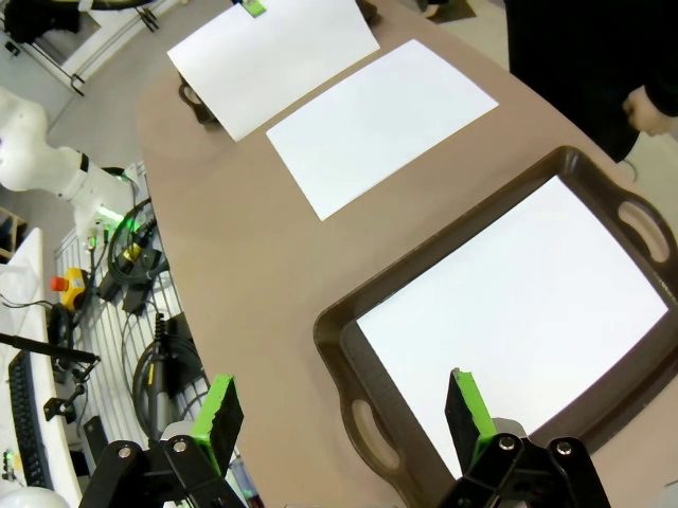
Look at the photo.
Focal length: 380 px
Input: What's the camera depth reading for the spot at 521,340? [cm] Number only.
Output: 36.5
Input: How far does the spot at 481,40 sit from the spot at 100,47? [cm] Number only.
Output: 401.5
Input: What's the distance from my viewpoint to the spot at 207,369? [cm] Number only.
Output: 48.6
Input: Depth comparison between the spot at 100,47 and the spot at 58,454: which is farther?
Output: spot at 100,47
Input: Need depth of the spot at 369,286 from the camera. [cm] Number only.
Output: 41.8
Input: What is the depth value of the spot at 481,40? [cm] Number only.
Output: 163.5
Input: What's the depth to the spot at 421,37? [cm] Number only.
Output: 56.7
